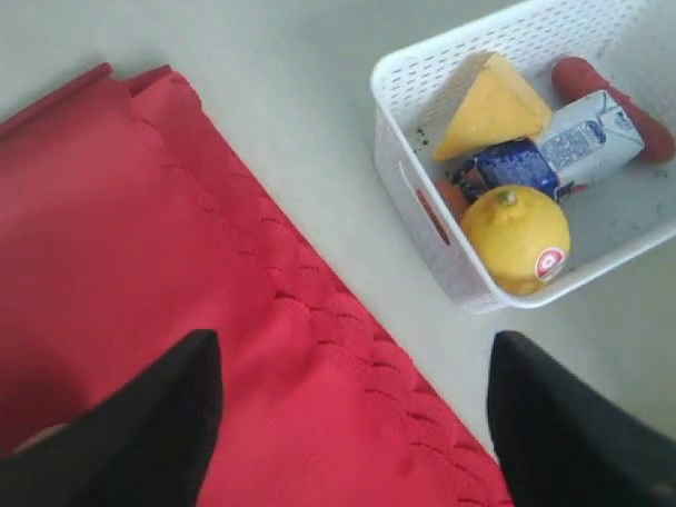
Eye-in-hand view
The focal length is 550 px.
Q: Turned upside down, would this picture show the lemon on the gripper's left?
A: yes
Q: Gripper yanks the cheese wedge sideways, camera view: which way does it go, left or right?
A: left
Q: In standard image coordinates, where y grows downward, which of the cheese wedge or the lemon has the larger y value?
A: the lemon
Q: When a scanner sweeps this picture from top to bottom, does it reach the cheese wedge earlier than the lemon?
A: yes
